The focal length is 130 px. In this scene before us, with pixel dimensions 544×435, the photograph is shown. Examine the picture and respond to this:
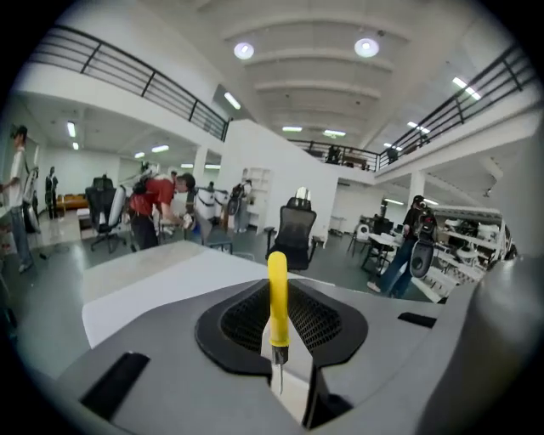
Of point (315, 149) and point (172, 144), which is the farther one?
point (315, 149)

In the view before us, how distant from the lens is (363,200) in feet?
16.225

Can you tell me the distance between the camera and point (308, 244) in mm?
1723

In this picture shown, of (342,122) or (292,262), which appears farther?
(342,122)

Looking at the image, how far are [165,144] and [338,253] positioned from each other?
6.081 metres

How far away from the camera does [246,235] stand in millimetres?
3179

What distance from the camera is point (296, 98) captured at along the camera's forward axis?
4354 millimetres

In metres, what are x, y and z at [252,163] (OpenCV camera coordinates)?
(-0.682, -1.577, 3.571)

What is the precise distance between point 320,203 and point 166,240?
3.597m

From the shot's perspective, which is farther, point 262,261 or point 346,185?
point 346,185

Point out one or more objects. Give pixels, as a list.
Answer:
- screwdriver [277, 298]

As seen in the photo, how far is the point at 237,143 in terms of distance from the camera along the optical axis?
3.608 meters

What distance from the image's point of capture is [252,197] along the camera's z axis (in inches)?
144.96

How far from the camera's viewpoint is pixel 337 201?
517.9cm

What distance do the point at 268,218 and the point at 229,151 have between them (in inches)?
96.79

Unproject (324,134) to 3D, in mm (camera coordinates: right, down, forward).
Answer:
(2657, -4511, 6063)

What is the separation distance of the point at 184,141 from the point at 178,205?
2.172 m

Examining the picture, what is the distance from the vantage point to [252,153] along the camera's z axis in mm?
3537
